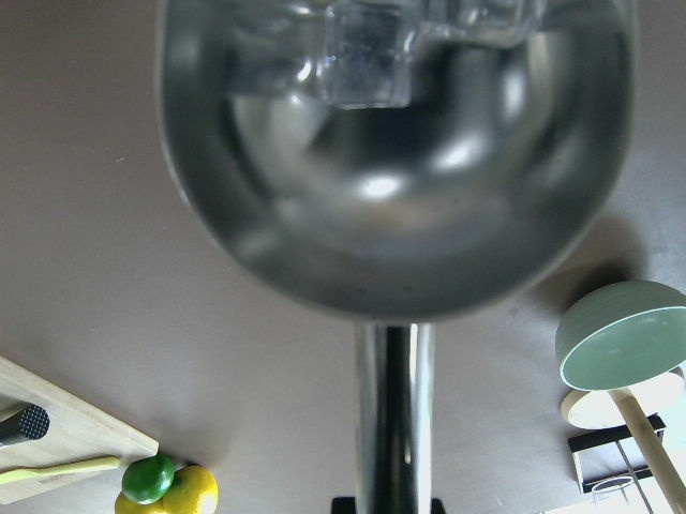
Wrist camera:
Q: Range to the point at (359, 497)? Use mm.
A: ~113 millimetres.
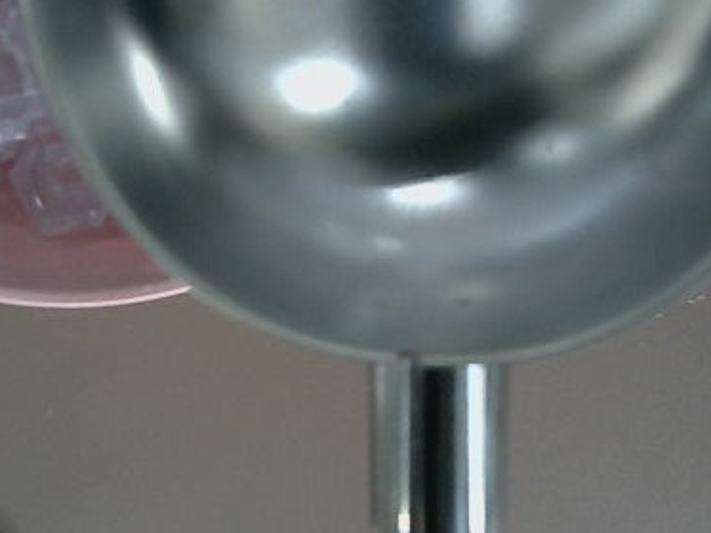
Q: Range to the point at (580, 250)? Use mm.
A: ~110 millimetres.
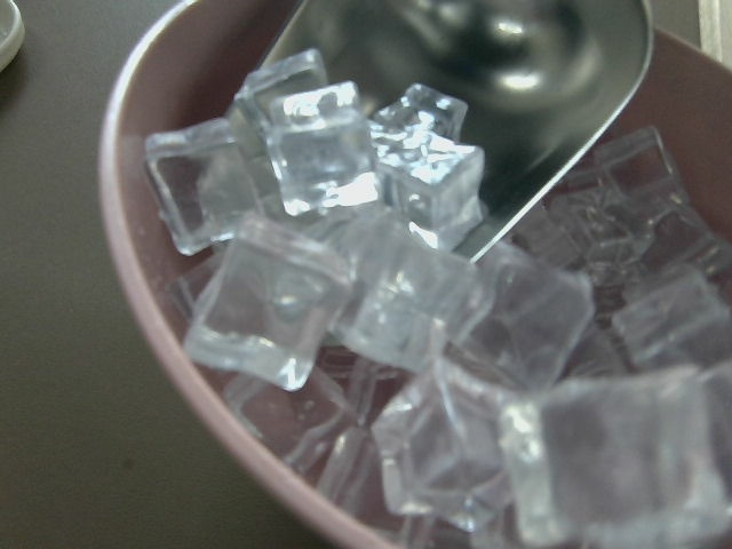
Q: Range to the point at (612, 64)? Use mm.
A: ~169 millimetres.
